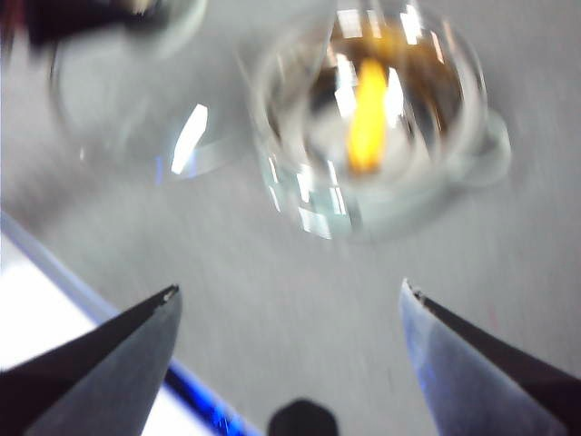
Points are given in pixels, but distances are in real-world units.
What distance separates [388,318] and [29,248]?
45.4cm

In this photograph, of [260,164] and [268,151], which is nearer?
[268,151]

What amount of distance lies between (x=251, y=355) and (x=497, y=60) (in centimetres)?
50.8

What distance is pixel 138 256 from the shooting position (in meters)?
0.507

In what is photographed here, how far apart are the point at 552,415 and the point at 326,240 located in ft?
1.406

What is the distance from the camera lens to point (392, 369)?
0.438m

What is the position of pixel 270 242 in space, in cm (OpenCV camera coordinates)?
(-3.3, 3.2, 50.2)

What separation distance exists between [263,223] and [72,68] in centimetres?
40.1

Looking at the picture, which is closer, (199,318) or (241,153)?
(199,318)

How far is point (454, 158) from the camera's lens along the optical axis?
0.376m

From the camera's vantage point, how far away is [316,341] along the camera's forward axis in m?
0.455

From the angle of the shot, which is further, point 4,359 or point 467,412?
point 4,359

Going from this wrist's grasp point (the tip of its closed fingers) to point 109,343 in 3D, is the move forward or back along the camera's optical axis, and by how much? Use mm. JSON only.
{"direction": "back", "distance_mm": 45}

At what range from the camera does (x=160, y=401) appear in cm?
44.8

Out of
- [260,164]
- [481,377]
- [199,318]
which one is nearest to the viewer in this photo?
[481,377]

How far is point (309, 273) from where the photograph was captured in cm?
48.3

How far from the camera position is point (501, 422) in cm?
8.2

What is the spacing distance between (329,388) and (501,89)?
442mm

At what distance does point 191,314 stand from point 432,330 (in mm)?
409

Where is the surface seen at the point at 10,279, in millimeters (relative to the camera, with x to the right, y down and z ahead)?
(-357, 78, 510)

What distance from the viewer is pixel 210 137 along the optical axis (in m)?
0.564

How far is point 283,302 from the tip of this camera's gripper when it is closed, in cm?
34.8

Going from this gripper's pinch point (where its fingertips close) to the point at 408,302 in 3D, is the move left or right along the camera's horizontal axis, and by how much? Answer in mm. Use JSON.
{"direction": "right", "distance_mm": 34}

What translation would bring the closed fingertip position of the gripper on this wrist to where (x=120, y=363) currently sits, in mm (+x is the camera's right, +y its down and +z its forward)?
(-38, 6, -44)

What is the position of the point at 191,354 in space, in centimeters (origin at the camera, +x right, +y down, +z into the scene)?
(-11.9, 15.4, 45.9)

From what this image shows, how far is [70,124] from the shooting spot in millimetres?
588

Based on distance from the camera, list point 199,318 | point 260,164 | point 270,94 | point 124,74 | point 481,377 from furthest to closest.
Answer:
point 124,74
point 260,164
point 199,318
point 270,94
point 481,377
